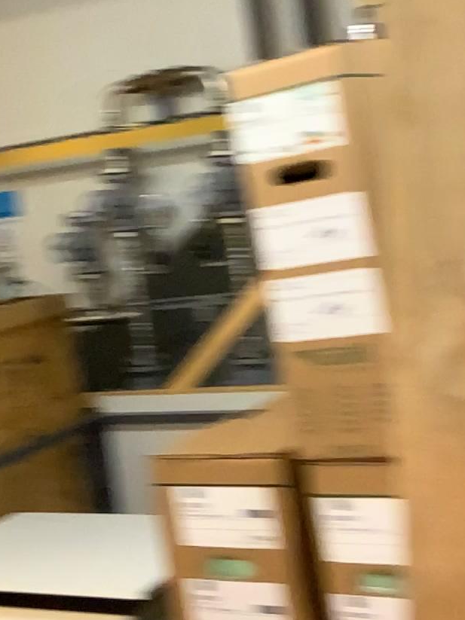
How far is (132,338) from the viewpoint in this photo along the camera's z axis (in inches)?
159

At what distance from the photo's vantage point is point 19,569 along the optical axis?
3.13 m

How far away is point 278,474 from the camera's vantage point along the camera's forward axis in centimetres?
196

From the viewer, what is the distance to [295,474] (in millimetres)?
1948

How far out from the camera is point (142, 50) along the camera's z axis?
4698 millimetres

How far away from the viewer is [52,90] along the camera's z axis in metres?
4.81

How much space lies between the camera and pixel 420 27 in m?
1.12
